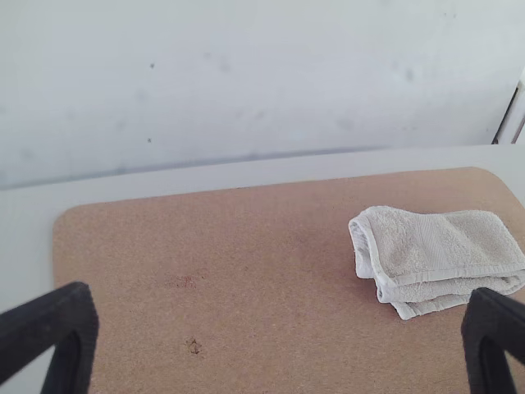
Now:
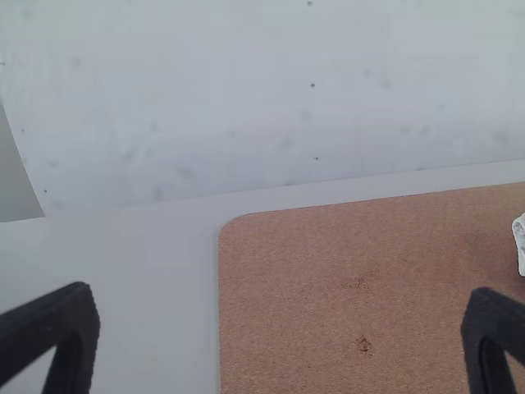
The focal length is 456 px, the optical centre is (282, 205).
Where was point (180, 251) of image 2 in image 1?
[17, 245]
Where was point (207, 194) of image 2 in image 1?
[44, 175]
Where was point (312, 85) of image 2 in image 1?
[152, 65]
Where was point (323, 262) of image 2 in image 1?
[150, 259]
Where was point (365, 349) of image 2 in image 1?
[196, 351]
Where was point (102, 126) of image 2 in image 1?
out of view
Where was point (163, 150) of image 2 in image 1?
[6, 131]
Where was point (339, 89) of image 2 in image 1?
[176, 72]
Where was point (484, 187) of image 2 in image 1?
[319, 181]
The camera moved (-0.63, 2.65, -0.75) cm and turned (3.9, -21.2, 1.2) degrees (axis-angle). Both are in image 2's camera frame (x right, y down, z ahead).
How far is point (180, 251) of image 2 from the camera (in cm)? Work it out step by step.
Same point in image 1: (17, 245)
Lens distortion: too large to triangulate
Depth by eye ≈ 46.5 cm
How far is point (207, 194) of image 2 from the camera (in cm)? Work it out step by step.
Same point in image 1: (44, 175)
Lens distortion: too large to triangulate
Depth by eye ≈ 87.2 cm
